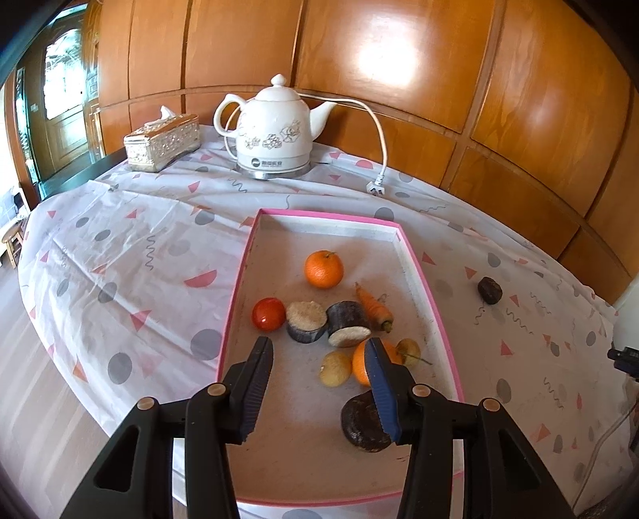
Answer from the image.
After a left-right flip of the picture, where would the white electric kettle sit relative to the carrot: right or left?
right
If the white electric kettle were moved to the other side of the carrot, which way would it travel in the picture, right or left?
right
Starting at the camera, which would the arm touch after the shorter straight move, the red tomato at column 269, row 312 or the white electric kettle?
the red tomato
